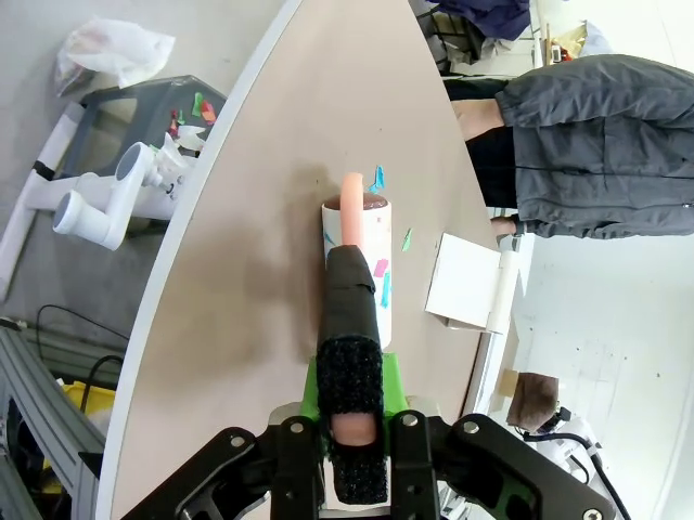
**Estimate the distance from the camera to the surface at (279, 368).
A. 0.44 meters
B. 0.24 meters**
B.

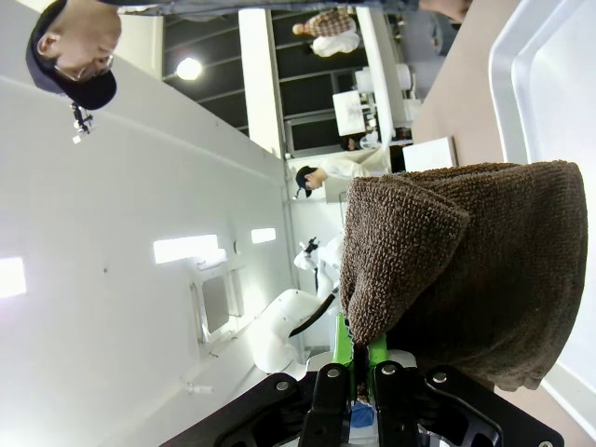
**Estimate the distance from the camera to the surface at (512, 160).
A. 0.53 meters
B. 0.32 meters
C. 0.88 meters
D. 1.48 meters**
B.

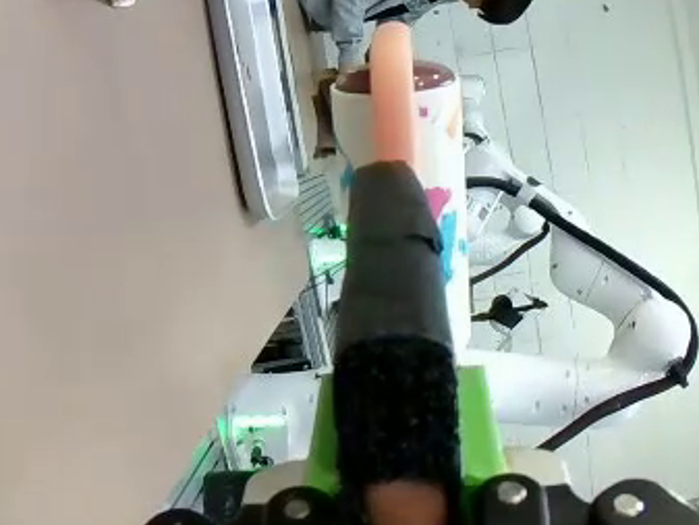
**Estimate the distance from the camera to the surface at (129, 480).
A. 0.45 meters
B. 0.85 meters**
A.

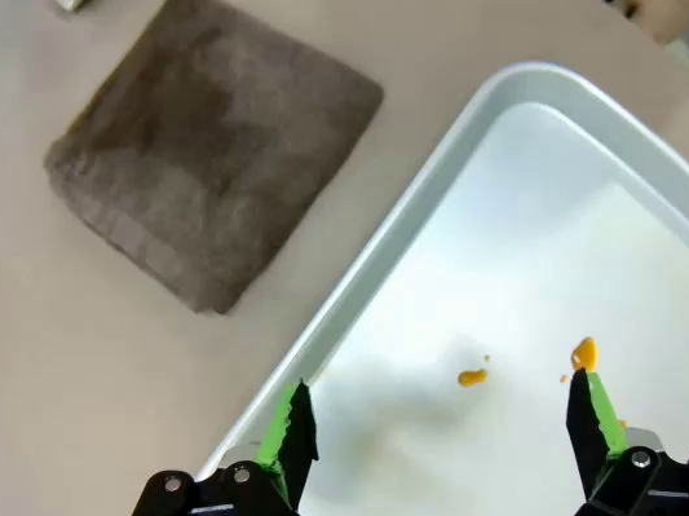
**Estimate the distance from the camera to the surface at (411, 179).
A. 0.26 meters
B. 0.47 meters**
A.

